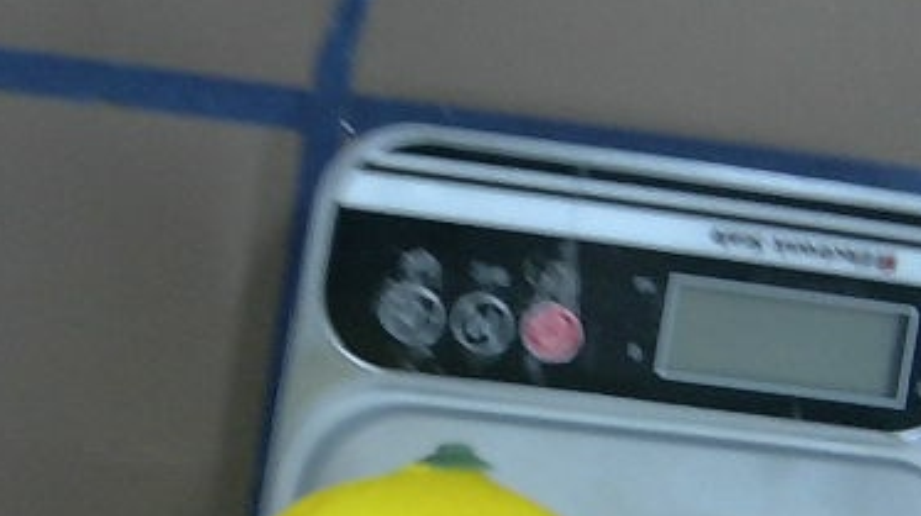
Seen from the camera, the display at <786, 339> lies at a depth of 23.6 cm.
Width-wise, the display at <786, 339> comes in at 2.2 cm.
Based on the photo, the length of the display at <786, 339> is estimated at 5.4 cm.
